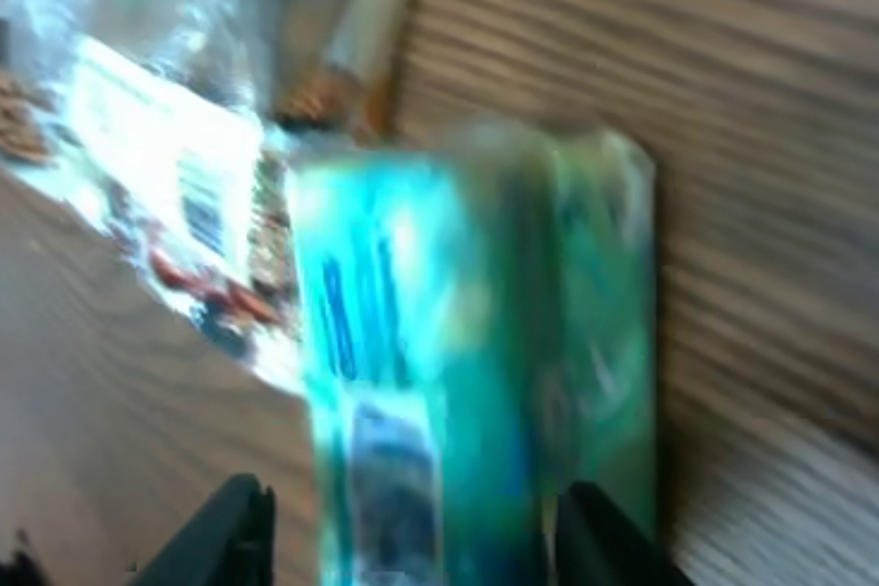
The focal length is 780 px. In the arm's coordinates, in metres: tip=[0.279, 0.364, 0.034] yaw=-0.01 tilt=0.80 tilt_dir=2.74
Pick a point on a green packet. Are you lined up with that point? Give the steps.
Green packet: pixel (473, 245)
Going straight down, the gripper lands at: (434, 517)
Error right in the image ~ 0.004 m
Error up in the image ~ 0.034 m
Image right, in the arm's axes = (cos(yaw), sin(yaw)) = (cos(-0.01), sin(-0.01)) = (1.000, -0.010)
Image up, in the arm's axes = (-sin(yaw), cos(yaw)) = (0.010, 1.000)
Move = error right * image right + error up * image up = 0.004 * (1.000, -0.010) + 0.034 * (0.010, 1.000) = (0.004, 0.034) m
Target = tip + move = (0.279, 0.364) + (0.004, 0.034) = (0.283, 0.398) m
Length of the move = sqrt(0.004**2 + 0.034**2) = 0.034 m
Lined up (within 0.02 m)? 0.034 >= 0.02, so no
